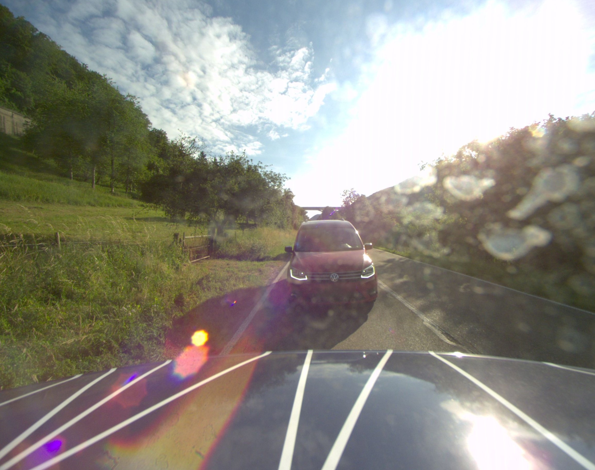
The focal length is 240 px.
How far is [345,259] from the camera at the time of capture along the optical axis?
15.9ft

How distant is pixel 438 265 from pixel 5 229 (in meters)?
21.2

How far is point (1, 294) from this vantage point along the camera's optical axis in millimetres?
3575

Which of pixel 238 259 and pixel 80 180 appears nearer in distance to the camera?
pixel 238 259

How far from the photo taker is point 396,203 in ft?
88.5

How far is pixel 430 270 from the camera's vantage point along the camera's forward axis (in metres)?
8.69

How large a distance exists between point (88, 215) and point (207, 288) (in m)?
23.1

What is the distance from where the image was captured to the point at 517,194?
1014cm

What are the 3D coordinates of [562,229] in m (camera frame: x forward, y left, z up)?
(8.49, -10.25, 0.21)

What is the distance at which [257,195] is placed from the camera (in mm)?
16533

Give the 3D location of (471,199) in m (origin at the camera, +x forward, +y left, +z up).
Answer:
(11.43, -8.85, 1.78)

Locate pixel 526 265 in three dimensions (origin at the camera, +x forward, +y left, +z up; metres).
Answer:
(10.02, -10.32, -1.37)

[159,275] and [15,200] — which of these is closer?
[159,275]

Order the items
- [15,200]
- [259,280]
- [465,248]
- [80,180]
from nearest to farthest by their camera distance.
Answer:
1. [259,280]
2. [465,248]
3. [15,200]
4. [80,180]

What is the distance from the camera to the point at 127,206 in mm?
32899

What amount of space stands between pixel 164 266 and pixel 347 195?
197 feet

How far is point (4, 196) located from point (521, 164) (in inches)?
1406

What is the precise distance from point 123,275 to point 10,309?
2.22 m

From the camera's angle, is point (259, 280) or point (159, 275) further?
point (259, 280)

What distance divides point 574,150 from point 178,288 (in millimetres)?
14327

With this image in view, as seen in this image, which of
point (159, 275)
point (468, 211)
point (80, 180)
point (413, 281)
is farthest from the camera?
point (80, 180)

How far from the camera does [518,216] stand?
9.49 meters

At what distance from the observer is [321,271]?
14.4 feet
